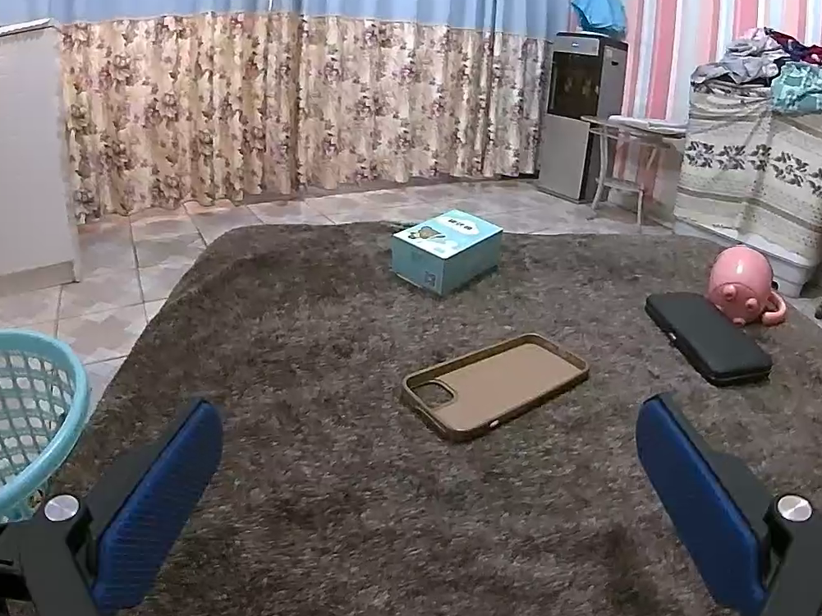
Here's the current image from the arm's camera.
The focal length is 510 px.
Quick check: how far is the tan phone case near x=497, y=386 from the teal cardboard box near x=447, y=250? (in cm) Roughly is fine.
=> 17 centimeters
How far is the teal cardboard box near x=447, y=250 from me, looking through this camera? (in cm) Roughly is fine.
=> 51 centimeters
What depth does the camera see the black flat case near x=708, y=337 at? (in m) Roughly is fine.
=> 0.44 meters
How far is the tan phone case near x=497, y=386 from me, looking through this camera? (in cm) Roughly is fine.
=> 38 centimeters
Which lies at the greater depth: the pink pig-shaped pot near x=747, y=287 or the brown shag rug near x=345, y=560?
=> The pink pig-shaped pot
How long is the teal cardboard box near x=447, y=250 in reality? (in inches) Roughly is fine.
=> 5 inches
